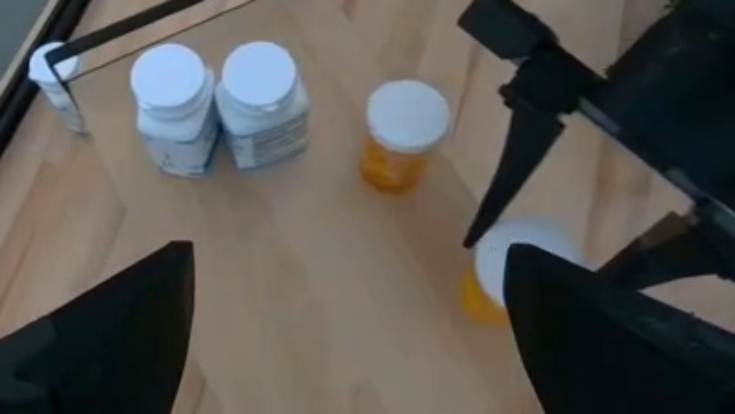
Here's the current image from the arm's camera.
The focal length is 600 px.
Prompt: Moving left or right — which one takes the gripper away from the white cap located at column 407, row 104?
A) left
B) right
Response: A)

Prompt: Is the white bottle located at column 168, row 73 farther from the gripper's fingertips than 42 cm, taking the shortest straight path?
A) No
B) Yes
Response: A)

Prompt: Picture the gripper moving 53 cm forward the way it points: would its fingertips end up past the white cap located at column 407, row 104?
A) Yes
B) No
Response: A)

